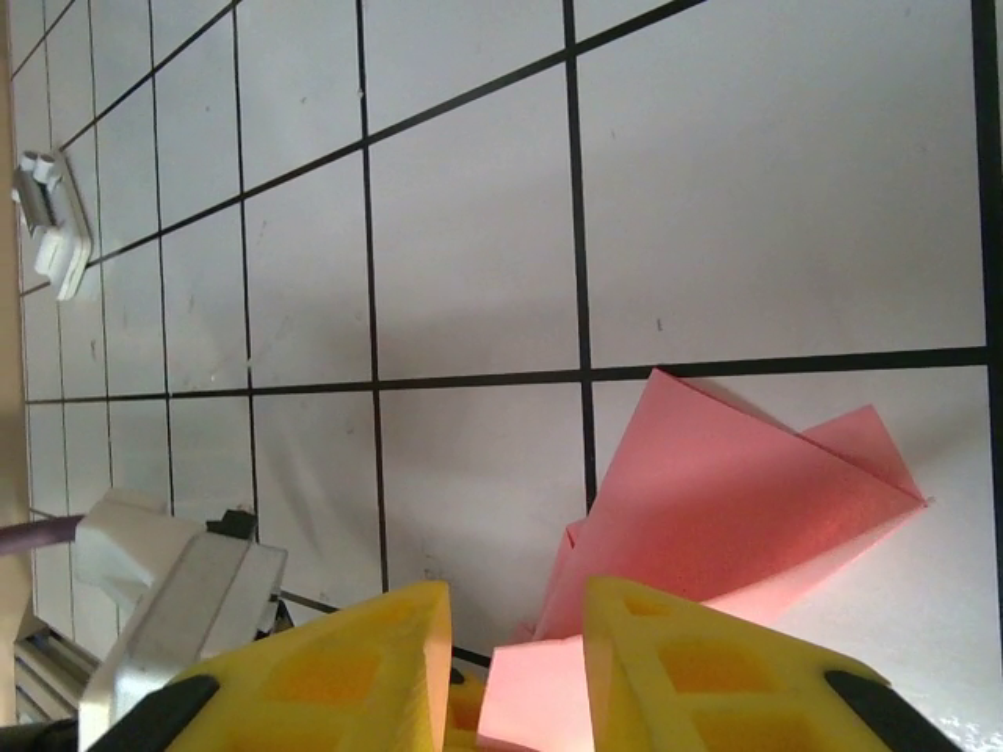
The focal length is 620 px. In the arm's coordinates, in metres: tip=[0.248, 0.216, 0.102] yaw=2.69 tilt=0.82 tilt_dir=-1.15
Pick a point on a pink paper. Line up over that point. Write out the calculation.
Pink paper: at (726, 509)
Going straight down, the gripper lands at: (731, 517)
Gap right in the picture ≈ -0.001 m
Gap up in the picture ≈ 0.002 m
Picture right, in the arm's axes = (cos(yaw), sin(yaw)) = (cos(2.69), sin(2.69)) = (-0.900, 0.436)
Picture up, in the arm's axes = (-sin(yaw), cos(yaw)) = (-0.436, -0.900)
Move = gap right × picture right + gap up × picture up = -0.001 × (-0.900, 0.436) + 0.002 × (-0.436, -0.900) = (0.000, -0.002) m
Target = tip + move = (0.248, 0.216) + (0.000, -0.002) = (0.248, 0.214) m
Length of the move = √(0.000² + (-0.002)²) = 0.002 m
Lined up before moving (within 0.02 m)? 0.002 < 0.02, so yes
